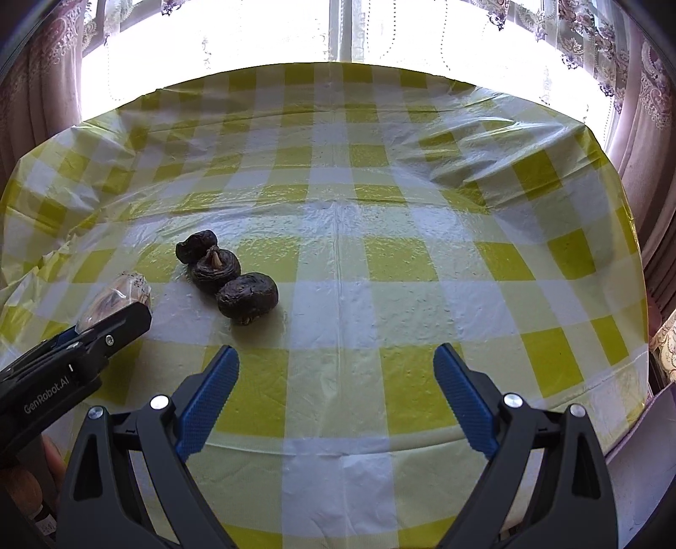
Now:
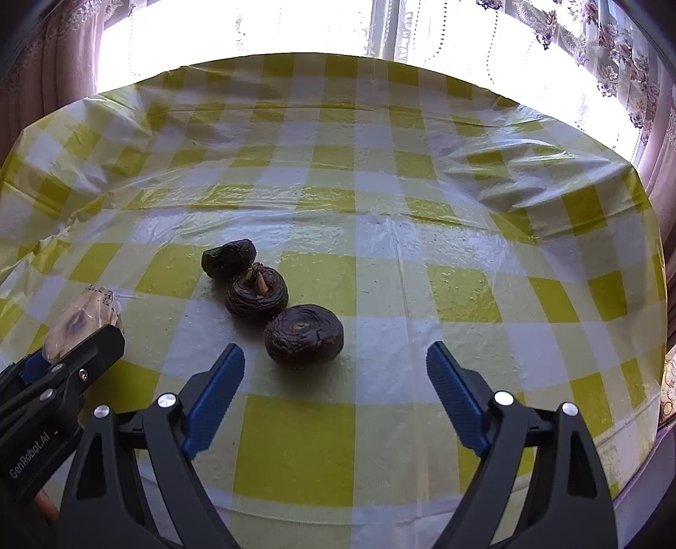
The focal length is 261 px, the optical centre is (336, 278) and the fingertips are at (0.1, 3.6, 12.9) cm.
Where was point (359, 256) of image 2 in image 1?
[303, 236]
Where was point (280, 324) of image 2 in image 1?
[227, 286]
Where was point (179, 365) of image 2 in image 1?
[159, 330]
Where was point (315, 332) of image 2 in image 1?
[250, 287]
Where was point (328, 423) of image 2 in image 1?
[266, 365]
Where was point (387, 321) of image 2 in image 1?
[321, 284]
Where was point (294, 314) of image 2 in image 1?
[239, 279]
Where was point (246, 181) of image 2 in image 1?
[216, 187]
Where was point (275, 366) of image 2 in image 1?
[229, 324]
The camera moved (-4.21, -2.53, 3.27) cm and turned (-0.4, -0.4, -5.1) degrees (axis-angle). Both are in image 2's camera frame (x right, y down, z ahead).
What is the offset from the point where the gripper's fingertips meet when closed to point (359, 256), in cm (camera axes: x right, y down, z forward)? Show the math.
Match in image 1: (303, 236)
Lens distortion: small
Without the rotation = (303, 236) rotated by (0.4, 0.4, 5.1) degrees = (309, 231)
Parallax in x = 309 - 359 = -50 px
Pixels from centre = 309 - 336 = -27 px
Depth = (focal length × move right - pixels from centre × move ahead) / parallax = (261 × (-4.21) - (-27) × 3.27) / (-50) = (-1098.81 - (-88.29)) / (-50) = -1010.52 / (-50) = 20.2 cm
Right of the camera = (x - centre x) × depth / focal length = (359 - 336) × 20.2 / 261 = 1.8 cm
Down from the camera = (y - centre y) × depth / focal length = (256 - 278) × 20.2 / 261 = -1.7 cm
From the fingertips = (right, down, depth) - fingertips = (1.8, -1.7, 20.2) - (0.1, 3.6, 12.9) = (1.7, -5.3, 7.3) cm
Between the fingers? no
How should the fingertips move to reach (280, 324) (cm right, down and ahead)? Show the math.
Match in image 1: (227, 286)
Lens distortion: too large to triangulate
Depth by eye ≈ 12.9 cm
Right of the camera = (x - centre x) × depth / focal length = (280 - 336) × 12.9 / 261 = -2.8 cm
Down from the camera = (y - centre y) × depth / focal length = (324 - 278) × 12.9 / 261 = 2.3 cm
From the fingertips = (right, down, depth) - fingertips = (-2.8, 2.3, 12.9) - (0.1, 3.6, 12.9) = (-2.9, -1.3, 0.0) cm
Between the fingers? maybe
